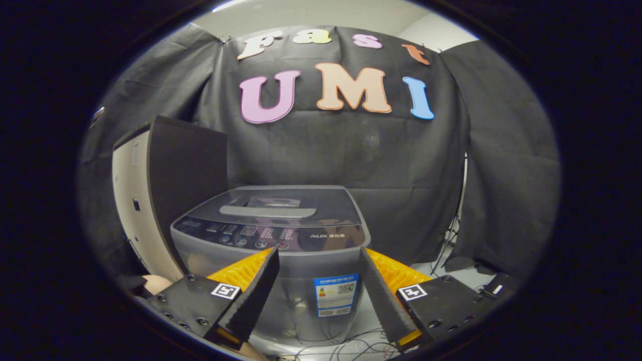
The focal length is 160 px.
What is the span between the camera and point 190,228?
189 millimetres

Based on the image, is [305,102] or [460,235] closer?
[305,102]

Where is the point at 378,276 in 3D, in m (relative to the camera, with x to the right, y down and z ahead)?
(0.036, 0.069, 0.091)

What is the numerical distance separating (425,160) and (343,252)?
70.8cm

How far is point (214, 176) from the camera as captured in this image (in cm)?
38.4

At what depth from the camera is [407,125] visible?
0.63m

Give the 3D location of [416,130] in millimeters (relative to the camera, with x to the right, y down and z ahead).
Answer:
(422, -304, 638)

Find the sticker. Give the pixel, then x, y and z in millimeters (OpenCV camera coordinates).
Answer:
[335, 296], at (14, 170, 176)

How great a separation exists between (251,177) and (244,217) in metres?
0.48

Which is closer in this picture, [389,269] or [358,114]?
[389,269]

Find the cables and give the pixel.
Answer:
[346, 341]

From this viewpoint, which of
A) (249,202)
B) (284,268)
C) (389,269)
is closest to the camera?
(389,269)

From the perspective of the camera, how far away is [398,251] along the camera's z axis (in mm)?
767

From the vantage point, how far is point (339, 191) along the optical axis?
0.44 metres

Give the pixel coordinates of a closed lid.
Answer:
(281, 204)

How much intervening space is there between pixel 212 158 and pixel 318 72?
58.3 centimetres

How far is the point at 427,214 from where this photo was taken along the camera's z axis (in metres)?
0.72

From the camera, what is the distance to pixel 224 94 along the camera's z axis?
0.59 metres

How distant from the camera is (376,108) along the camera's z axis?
23.76 inches

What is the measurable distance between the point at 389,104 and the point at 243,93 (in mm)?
686

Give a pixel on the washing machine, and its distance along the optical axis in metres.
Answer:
(274, 241), 0.191 metres
